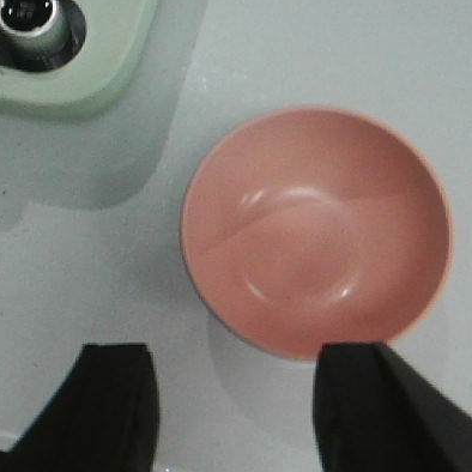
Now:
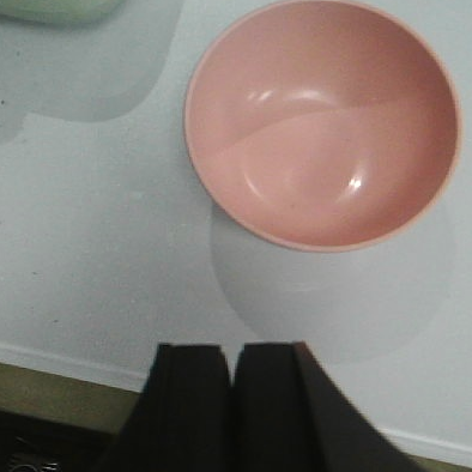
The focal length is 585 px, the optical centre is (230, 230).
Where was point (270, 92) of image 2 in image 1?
[263, 190]
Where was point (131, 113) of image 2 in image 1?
[128, 202]
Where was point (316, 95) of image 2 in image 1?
[309, 191]
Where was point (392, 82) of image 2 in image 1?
[382, 179]
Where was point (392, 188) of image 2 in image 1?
[382, 287]
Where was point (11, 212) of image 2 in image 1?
[11, 304]
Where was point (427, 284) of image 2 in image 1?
hidden
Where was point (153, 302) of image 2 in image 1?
hidden
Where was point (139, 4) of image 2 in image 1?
[136, 91]
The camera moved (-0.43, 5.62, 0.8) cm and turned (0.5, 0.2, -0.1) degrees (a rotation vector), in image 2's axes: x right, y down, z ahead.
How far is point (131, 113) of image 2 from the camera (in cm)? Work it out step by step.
Same point in image 1: (128, 202)
Lens distortion: small
Corrected for the turn = (128, 202) rotated by (-0.5, -0.2, 0.1) degrees = (126, 207)
Shift in y = 207 - 113 = 94 px
Pixels from centre = 207 - 230 = -23 px
Depth = (focal length * move down - pixels from centre * move ahead) / shift = (585 * 5.62 - (-23) * 0.8) / 94 = (3287.7 - (-18.4)) / 94 = 3306.1 / 94 = 35.2 cm
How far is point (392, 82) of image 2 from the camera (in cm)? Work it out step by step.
Same point in image 1: (382, 179)
Lens distortion: small
Corrected for the turn = (382, 179) rotated by (-0.5, -0.2, 0.1) degrees = (380, 184)
Shift in y = 184 - 82 = 102 px
Pixels from centre = 184 - 230 = -46 px
Depth = (focal length * move down - pixels from centre * move ahead) / shift = (585 * 5.62 - (-46) * 0.8) / 102 = (3287.7 - (-36.8)) / 102 = 3324.5 / 102 = 32.6 cm
